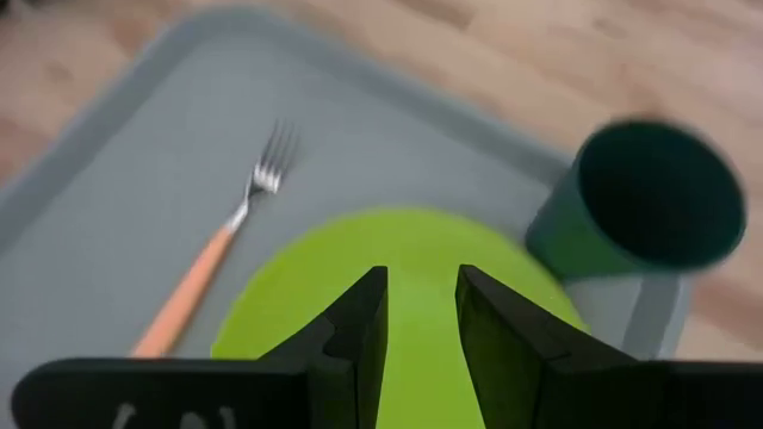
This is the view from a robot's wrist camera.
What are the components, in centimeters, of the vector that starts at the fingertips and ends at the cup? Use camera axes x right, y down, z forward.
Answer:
(14.1, -3.0, 11.5)
